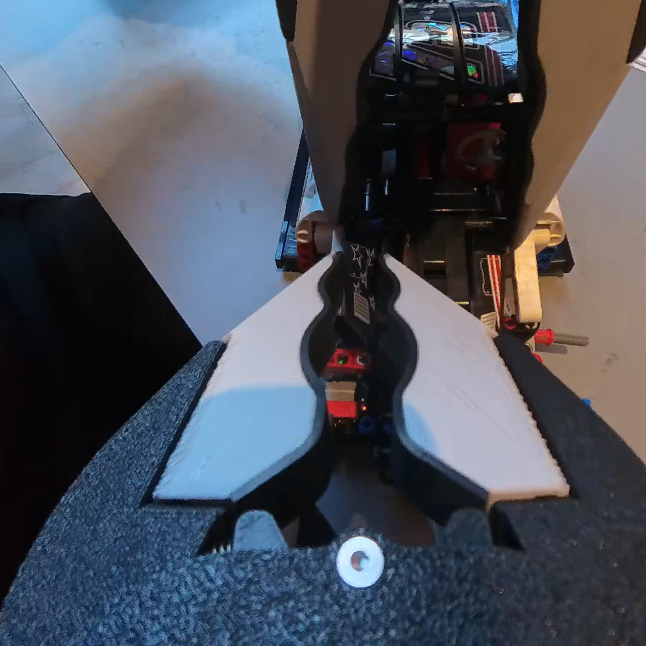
### How far back from the lens is the spot at pixel (396, 491)?
A: 24 centimeters
B: 16 centimeters
B

### What's the straight distance from the spot at pixel (90, 321) over to the spot at pixel (528, 497)?
A: 100 centimeters
B: 36 centimeters
C: 50 centimeters
D: 71 centimeters
B

### Check: the spot at pixel (524, 508) nearer than 15 centimeters to camera?
A: Yes
B: No
A

